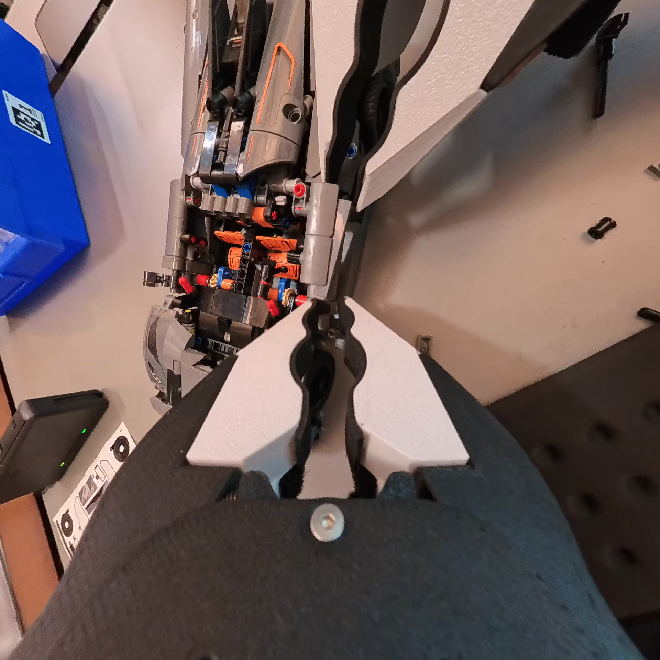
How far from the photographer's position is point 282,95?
130 mm

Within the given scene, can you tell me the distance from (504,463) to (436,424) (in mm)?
16

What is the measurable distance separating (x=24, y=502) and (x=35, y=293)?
232mm

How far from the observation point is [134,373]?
26.0 centimetres

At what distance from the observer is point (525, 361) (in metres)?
0.150

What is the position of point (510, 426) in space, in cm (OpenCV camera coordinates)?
(9.0, 4.8, 13.8)

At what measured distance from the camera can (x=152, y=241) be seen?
10.06 inches

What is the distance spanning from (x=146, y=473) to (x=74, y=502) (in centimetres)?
35.3

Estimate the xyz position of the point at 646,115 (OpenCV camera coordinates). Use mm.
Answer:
(153, -104, 134)

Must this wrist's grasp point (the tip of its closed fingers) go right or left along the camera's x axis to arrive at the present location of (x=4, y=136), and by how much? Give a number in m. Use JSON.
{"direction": "left", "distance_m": 0.293}

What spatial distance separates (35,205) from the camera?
0.251 meters

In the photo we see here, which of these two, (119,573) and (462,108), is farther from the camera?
(462,108)

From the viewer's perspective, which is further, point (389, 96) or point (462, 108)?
point (389, 96)

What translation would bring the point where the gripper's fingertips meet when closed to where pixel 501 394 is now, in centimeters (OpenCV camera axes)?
(9.5, 5.1, 0.2)

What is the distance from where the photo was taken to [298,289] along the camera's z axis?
0.525 ft

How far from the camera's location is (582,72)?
0.470ft

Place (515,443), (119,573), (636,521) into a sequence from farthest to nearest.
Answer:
(636,521)
(515,443)
(119,573)

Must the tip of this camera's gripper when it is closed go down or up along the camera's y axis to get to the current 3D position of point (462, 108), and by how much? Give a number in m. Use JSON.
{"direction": "up", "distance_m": 0.054}

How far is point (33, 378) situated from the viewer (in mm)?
321

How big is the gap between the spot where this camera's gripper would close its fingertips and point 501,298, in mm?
96

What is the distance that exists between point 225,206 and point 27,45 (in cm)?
41.6

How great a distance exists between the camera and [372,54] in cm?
9.7

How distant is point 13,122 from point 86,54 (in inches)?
4.37

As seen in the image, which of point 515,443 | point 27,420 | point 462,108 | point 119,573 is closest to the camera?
point 119,573

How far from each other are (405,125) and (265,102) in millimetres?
75

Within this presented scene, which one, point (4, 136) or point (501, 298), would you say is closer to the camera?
point (501, 298)

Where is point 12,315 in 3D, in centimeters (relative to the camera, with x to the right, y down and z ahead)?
(-39.0, -1.8, 34.0)
